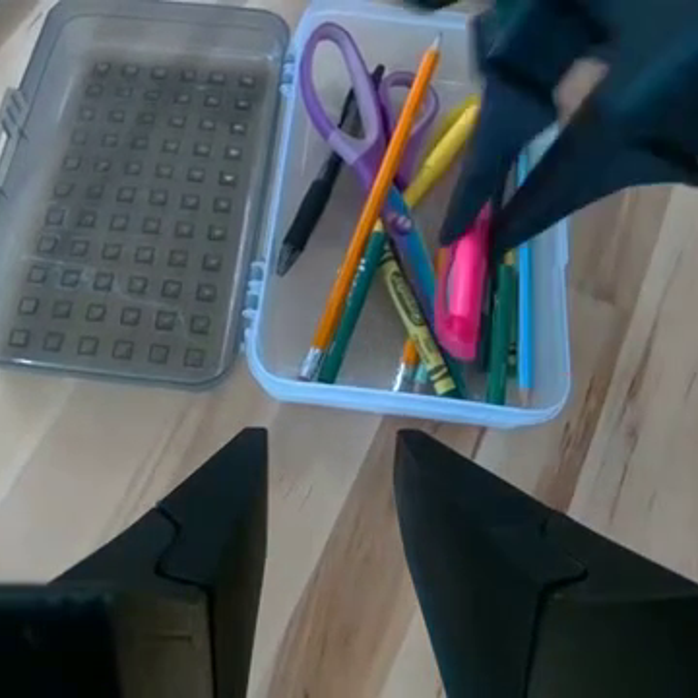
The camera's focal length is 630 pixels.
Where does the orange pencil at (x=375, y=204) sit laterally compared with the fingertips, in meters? Approximately 0.032 m to the right.
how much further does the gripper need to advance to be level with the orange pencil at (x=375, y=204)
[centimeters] It's 20.9 cm.
